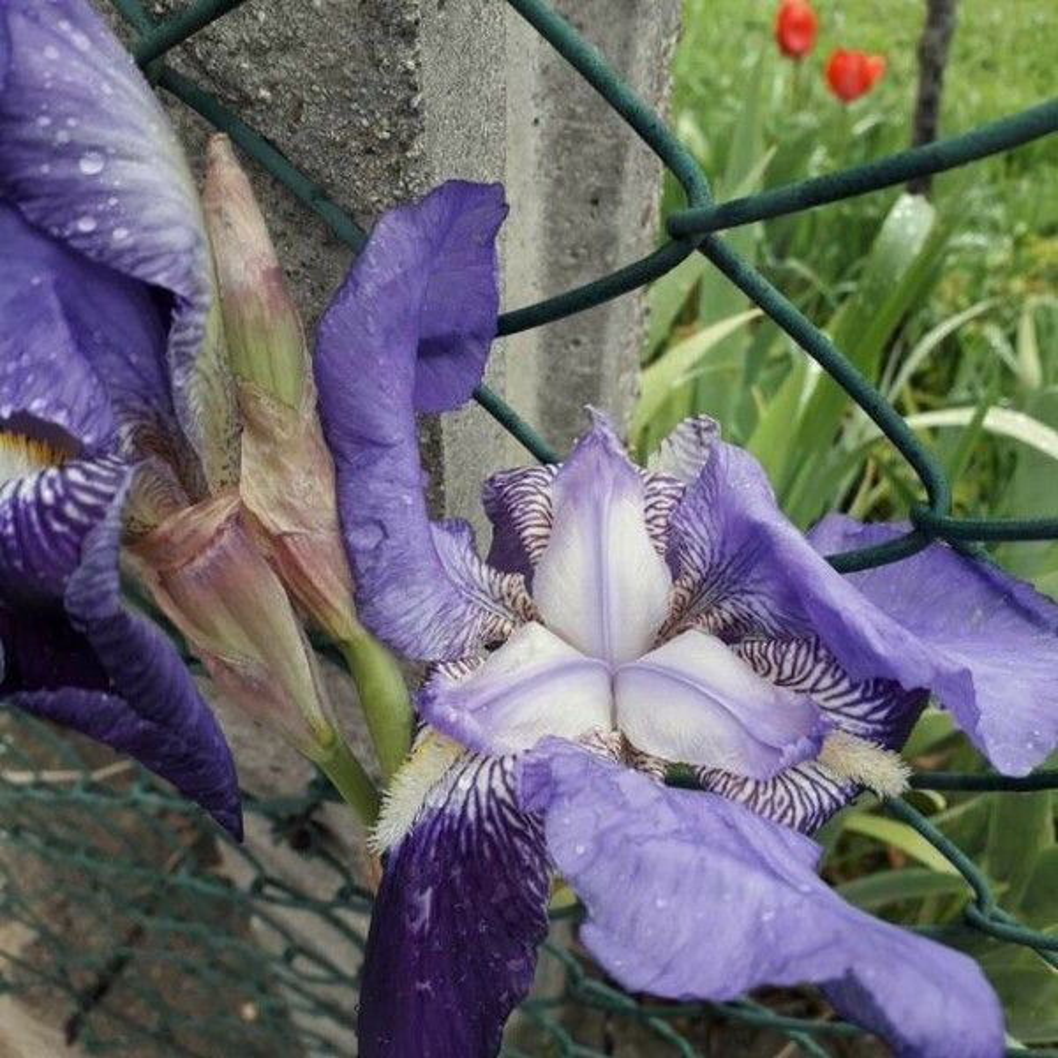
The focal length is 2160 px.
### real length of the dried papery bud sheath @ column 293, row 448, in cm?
about 9.6 centimetres

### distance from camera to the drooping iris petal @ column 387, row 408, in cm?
about 31.3 centimetres

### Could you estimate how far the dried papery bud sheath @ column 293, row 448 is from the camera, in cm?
about 31.6 centimetres

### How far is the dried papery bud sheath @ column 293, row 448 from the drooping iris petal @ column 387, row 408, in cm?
about 1.5 centimetres

